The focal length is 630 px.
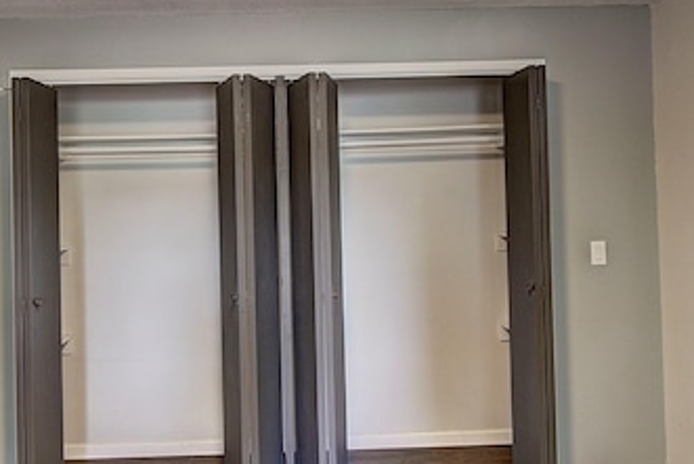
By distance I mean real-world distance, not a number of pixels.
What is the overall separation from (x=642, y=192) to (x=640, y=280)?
419 mm

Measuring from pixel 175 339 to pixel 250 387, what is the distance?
999mm

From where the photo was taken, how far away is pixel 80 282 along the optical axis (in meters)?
3.49

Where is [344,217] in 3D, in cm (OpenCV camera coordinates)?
(-2, -9, 366)

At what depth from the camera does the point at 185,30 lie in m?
2.89

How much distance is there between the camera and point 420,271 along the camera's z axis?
12.2 feet

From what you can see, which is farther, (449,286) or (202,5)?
(449,286)

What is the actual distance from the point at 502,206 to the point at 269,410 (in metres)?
1.77

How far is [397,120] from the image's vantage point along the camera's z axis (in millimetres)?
3562

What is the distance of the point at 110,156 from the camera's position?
11.2ft

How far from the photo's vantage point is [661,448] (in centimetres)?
319

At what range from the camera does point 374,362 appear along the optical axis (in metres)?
3.73

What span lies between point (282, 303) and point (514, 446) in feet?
4.36

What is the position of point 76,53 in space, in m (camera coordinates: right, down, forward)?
(-1.28, -0.84, 2.85)

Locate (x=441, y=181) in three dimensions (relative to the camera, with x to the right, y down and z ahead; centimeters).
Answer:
(53, -29, 367)

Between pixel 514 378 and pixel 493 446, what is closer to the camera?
pixel 514 378

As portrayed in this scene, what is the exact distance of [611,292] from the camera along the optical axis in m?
3.13

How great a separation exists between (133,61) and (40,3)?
0.46m

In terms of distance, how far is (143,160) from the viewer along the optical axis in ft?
11.3

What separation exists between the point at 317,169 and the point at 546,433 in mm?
1523

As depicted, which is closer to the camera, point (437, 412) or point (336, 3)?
point (336, 3)
